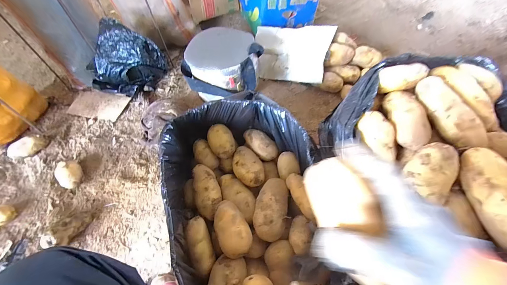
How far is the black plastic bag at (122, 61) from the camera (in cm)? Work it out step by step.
Opposite edges: (95, 50), (168, 70)
Actual size ≈ 29.2 cm
Size in the image = √((168 - 95)² + (70 - 50)²) = 76 px
Focal length ≈ 220 px
Distance from the camera = focal length × actual size / size in the image = 220 × 29.2 / 76 = 84.5 cm
